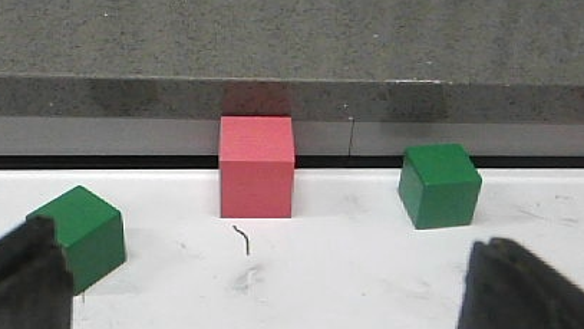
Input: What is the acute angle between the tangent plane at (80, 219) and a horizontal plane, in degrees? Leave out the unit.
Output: 1
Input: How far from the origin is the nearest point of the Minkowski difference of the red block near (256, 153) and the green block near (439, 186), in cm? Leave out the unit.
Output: 9
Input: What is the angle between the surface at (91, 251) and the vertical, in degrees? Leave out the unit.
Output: 2
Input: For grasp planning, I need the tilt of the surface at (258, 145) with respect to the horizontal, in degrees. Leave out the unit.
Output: 1
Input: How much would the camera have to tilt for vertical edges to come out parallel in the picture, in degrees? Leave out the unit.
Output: 39
